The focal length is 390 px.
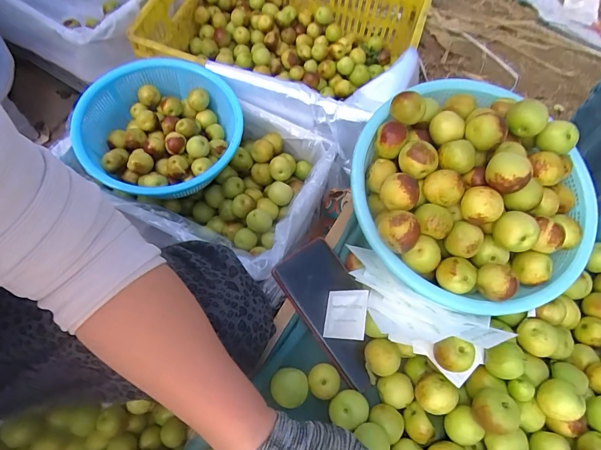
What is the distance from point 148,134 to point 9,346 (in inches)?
16.45

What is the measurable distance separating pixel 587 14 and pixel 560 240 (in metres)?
1.459

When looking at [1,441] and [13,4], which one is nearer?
[1,441]

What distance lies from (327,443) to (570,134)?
15.26 inches

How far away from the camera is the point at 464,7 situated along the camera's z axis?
126.9 cm

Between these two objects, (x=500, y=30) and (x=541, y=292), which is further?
(x=500, y=30)

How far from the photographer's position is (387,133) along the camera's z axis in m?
0.428

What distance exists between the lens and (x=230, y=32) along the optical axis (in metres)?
0.875

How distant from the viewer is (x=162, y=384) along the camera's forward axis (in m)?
0.297

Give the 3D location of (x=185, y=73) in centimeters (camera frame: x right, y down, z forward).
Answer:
(-20.3, -26.9, 69.7)

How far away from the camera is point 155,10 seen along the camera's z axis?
2.576ft

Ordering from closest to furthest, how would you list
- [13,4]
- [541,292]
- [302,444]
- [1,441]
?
[302,444]
[541,292]
[1,441]
[13,4]

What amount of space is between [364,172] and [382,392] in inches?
9.13

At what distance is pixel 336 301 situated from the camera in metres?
0.429

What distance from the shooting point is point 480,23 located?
120.0 centimetres

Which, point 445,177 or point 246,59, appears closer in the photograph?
point 445,177

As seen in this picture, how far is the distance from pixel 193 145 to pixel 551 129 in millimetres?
509

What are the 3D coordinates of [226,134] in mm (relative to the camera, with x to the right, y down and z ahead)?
(-135, -167, 722)

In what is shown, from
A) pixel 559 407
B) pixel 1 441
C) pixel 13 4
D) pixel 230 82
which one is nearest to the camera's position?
pixel 559 407

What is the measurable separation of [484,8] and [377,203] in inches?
43.35

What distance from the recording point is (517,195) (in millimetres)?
396

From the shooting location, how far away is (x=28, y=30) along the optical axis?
0.808m

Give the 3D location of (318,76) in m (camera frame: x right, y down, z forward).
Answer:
(0.039, -0.330, 0.875)
